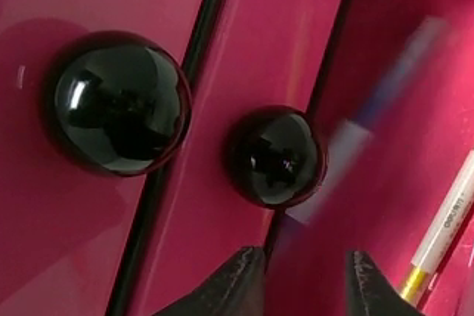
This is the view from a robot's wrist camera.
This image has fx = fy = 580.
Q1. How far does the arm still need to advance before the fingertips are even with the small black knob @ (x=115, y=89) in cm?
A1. Estimated 0.9 cm.

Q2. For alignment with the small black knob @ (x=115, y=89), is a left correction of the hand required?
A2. yep

